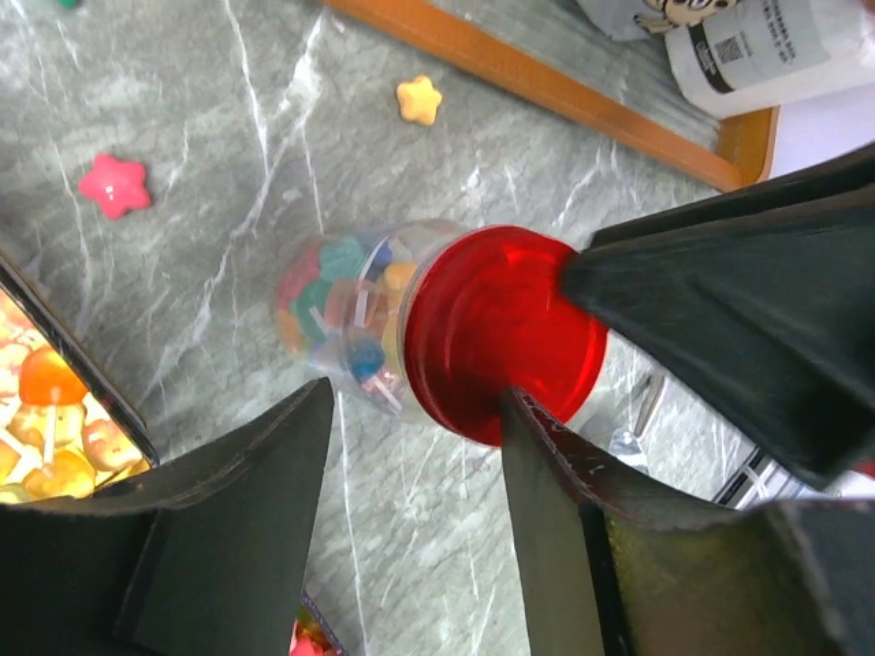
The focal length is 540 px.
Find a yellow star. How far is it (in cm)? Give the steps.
Location: (420, 99)
Opposite edges: (410, 120), (425, 77)
Size in the image = √((425 - 410)² + (120 - 77)²) = 46 px
Actual size ≈ 2.2 cm
Distance from the camera = focal length · actual size / size in the image = 540 · 2.2 / 46 = 25.8 cm
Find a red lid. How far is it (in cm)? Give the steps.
Location: (494, 327)
Opposite edges: (406, 369), (575, 306)
Size in the image = √((575 - 406)² + (369 - 306)²) = 180 px
Actual size ≈ 5.3 cm
Distance from the camera = focal length · actual size / size in the image = 540 · 5.3 / 180 = 15.9 cm
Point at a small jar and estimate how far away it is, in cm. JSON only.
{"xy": [432, 315], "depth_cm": 13.9}
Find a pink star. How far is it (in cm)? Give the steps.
Location: (114, 183)
Opposite edges: (100, 204), (139, 164)
Size in the image = √((139 - 100)² + (204 - 164)²) = 56 px
Actual size ≈ 2.1 cm
Distance from the camera = focal length · actual size / size in the image = 540 · 2.1 / 56 = 20.2 cm
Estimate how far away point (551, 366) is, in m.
0.16
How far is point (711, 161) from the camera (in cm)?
38.6
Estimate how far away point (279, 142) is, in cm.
24.3
